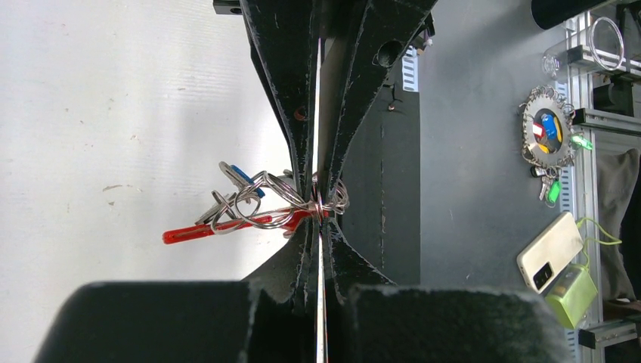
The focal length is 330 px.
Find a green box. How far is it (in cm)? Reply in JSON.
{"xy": [574, 296], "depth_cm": 58.1}
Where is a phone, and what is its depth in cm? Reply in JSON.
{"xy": [550, 261], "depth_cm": 58.5}
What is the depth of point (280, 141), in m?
0.41
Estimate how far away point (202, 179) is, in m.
0.37
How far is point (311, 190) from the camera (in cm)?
14.7
